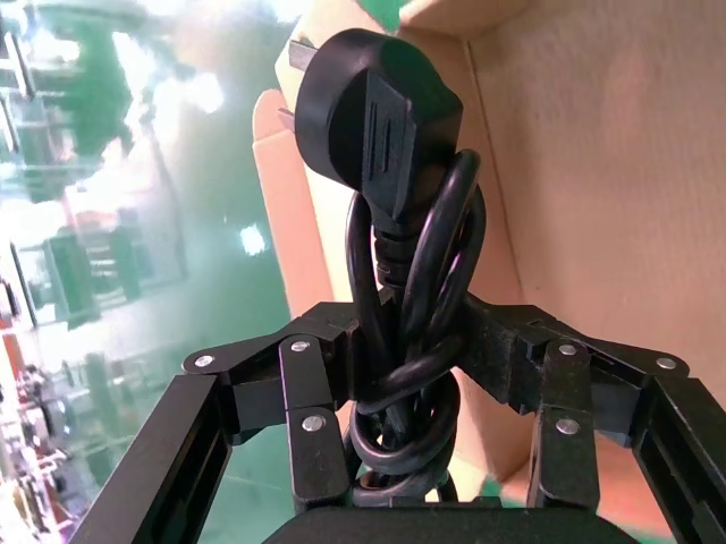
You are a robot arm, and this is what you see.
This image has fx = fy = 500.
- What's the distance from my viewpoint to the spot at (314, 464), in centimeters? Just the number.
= 9
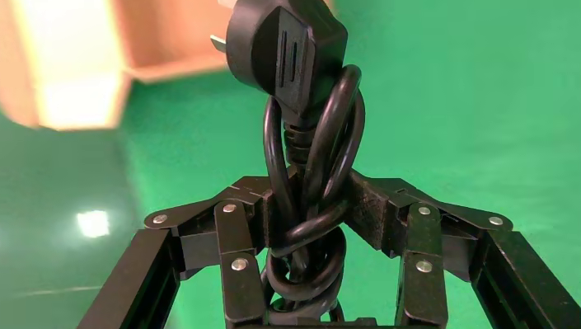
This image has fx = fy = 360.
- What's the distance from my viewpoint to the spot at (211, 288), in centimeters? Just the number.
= 41
